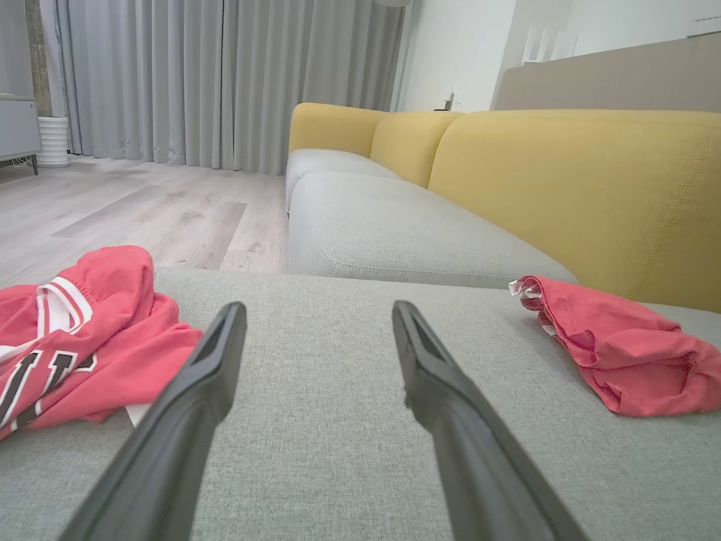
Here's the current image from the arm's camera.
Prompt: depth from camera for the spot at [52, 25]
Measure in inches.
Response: About 108.9 in.

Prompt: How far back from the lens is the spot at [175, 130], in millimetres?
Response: That's 3291 mm.

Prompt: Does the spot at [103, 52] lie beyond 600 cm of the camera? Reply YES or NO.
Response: NO

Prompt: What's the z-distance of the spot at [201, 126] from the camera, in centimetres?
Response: Looks like 333.4 cm.

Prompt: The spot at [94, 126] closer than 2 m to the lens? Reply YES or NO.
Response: NO

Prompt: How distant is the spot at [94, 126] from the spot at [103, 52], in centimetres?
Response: Just about 63.5 cm.

